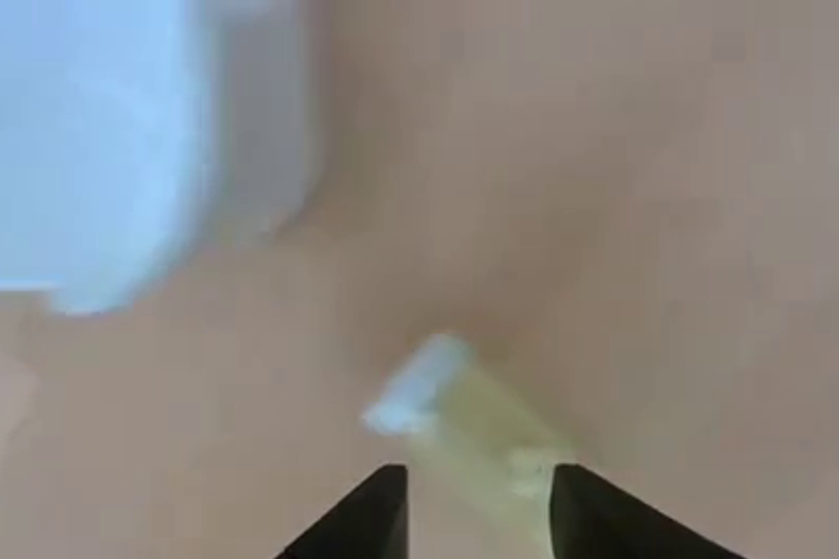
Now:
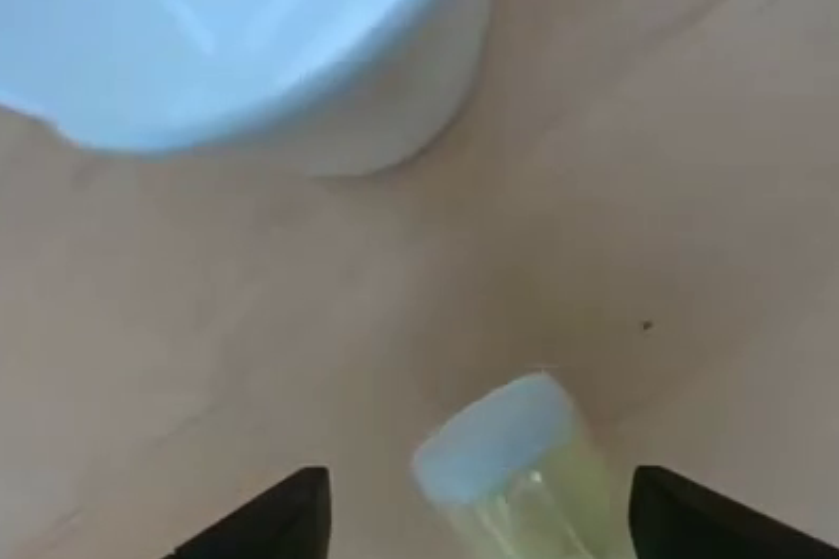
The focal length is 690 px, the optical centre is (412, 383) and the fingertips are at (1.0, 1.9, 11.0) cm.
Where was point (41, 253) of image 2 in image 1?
[75, 353]
